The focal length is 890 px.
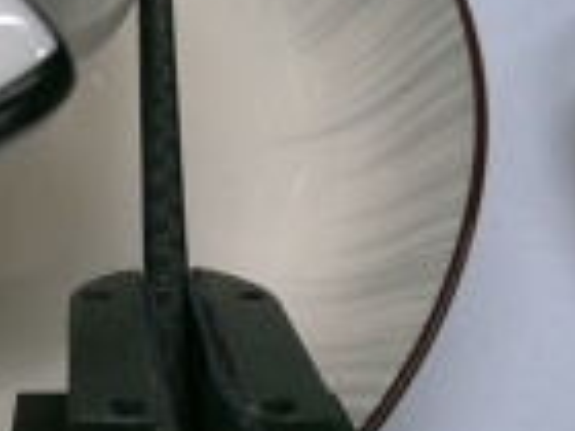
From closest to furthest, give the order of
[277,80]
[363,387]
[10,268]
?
1. [363,387]
2. [10,268]
3. [277,80]

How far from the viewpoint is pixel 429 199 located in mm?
129

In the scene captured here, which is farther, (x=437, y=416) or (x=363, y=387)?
(x=437, y=416)

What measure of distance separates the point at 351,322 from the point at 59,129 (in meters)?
0.06

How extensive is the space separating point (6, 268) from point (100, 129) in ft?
0.10

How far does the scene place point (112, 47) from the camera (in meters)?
0.16

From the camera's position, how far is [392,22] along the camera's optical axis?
0.15 metres

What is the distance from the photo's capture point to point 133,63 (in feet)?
0.53

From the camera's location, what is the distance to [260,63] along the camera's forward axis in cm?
16.1

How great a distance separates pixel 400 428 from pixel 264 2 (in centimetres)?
7.8

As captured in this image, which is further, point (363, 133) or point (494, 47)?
point (494, 47)

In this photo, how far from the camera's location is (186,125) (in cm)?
15.5

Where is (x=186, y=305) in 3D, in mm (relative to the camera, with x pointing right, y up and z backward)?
(-11, -10, -96)

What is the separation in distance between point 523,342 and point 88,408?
93 mm

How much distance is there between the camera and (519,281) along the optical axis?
15.5cm

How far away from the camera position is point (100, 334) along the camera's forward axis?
0.09m

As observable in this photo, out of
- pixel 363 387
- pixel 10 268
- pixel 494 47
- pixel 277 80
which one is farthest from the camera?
pixel 494 47

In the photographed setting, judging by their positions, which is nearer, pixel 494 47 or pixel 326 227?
pixel 326 227

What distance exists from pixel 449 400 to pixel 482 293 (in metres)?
0.02

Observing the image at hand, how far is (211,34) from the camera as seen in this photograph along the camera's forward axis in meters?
0.17

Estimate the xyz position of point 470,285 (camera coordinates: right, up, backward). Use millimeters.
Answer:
(28, -12, -154)

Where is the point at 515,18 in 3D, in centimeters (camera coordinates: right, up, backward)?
(4.1, 3.7, -18.7)
